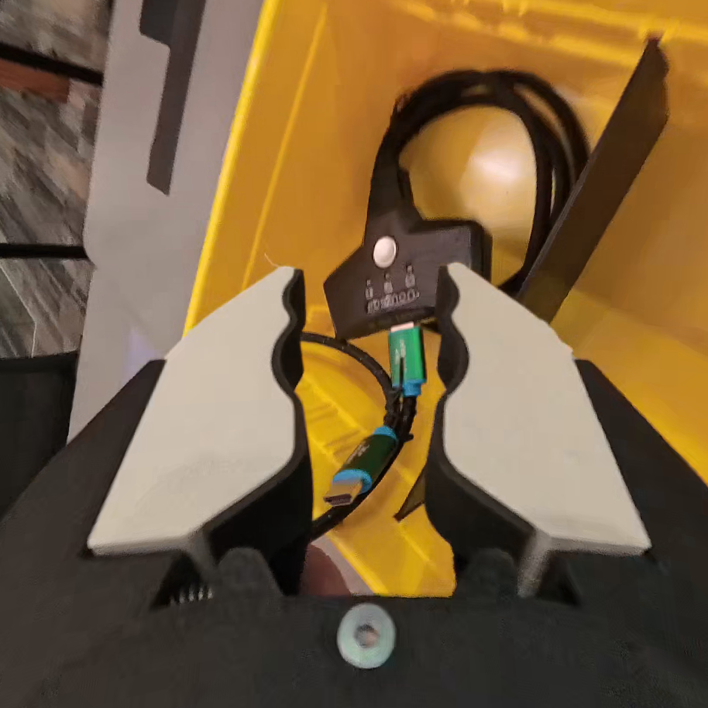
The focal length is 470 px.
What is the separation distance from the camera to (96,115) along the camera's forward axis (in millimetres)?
2078

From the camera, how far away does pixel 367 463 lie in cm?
18.9

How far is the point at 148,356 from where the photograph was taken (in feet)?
1.740

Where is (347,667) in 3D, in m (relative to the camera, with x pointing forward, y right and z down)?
(0.051, -0.001, 0.031)

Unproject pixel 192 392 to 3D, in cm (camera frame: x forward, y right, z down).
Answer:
(8.7, -2.9, 0.6)

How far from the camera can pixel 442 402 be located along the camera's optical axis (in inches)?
3.26

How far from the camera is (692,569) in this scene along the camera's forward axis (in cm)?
6.0

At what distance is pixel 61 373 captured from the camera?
0.937 metres

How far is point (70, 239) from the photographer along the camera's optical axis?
2449 millimetres

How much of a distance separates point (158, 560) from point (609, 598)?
0.055 meters

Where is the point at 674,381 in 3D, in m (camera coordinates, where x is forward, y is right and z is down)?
(0.196, 0.135, 0.011)

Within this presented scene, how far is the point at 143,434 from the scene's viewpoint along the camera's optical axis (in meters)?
0.079

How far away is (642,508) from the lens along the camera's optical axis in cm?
6.6

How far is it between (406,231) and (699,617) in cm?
19.0

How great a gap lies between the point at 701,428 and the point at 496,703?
7.67 inches

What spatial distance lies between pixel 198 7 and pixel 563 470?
1.555 ft
